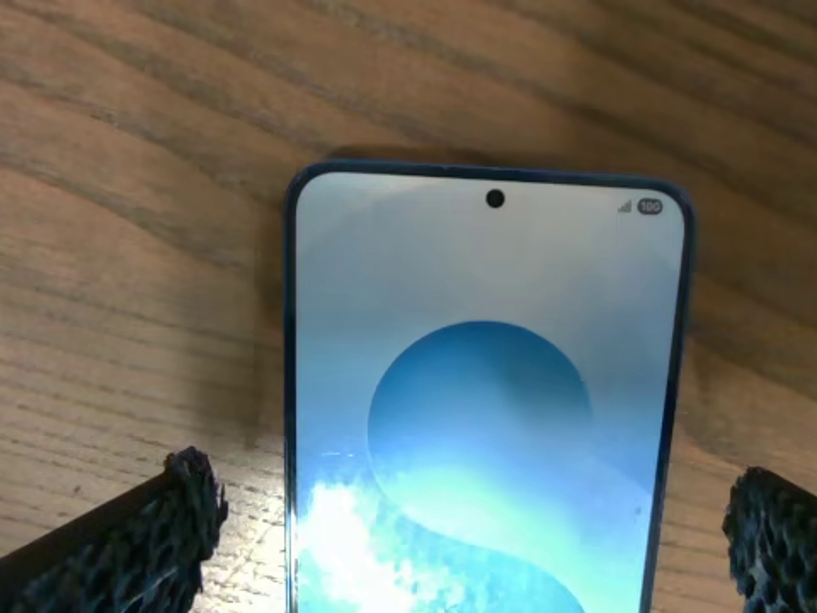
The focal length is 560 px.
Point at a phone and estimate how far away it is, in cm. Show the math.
Pixel: (489, 288)
Edge pixels: (288, 387), (676, 387)
Apparent span = 676 - 288 = 388 px
Real span: about 7.5 cm
Distance from the camera = focal length * real span / apparent span = 560 * 7.5 / 388 = 10.8 cm
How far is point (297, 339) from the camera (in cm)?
10.2
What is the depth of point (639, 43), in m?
0.105
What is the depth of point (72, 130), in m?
0.100
